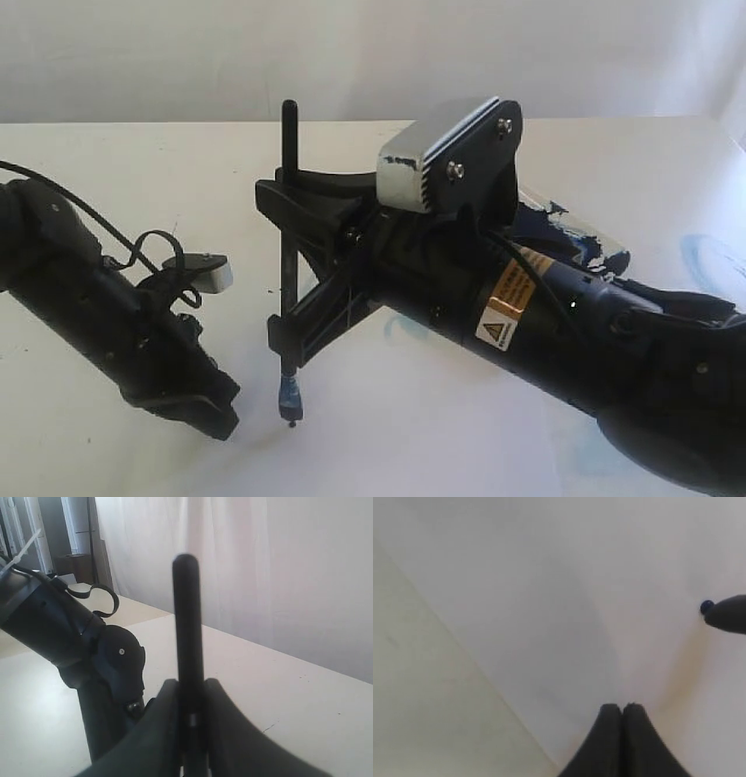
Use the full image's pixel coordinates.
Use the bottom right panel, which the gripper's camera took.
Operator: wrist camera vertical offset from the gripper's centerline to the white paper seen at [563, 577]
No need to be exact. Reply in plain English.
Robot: Jog 4 cm up.
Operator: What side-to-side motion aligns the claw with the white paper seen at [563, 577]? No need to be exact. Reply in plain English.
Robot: 2 cm to the left, roughly.
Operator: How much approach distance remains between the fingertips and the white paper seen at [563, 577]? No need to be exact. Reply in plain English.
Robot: 2 cm along the approach axis.
